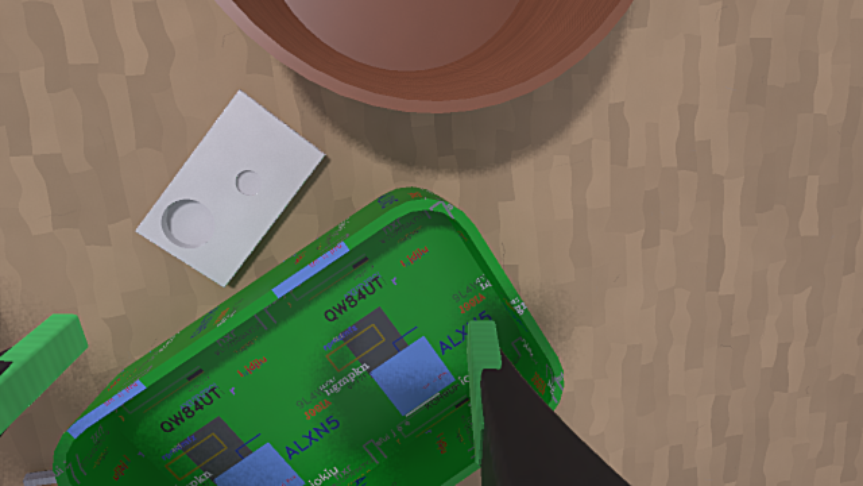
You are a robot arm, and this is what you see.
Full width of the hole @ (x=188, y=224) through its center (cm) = 3 centimeters
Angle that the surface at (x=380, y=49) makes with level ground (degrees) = 0 deg
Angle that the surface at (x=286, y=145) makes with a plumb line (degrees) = 90 deg
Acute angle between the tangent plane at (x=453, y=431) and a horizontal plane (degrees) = 90 deg
